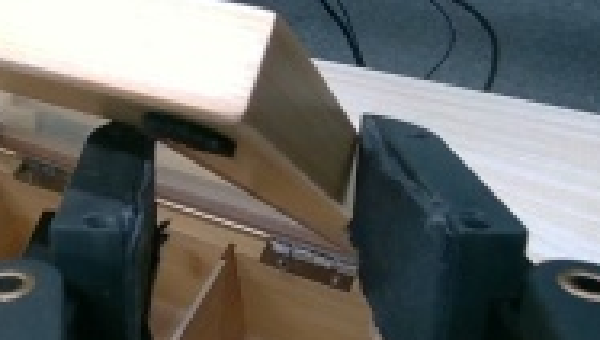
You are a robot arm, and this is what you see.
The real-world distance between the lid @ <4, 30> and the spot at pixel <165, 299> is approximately 28 cm.
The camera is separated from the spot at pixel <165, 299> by 34 cm.
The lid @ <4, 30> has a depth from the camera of 8 cm.
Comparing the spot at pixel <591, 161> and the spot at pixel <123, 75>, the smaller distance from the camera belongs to the spot at pixel <123, 75>.
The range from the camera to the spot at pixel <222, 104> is 7 cm.
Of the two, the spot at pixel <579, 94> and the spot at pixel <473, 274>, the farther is the spot at pixel <579, 94>.
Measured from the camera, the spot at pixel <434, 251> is 8 cm away.
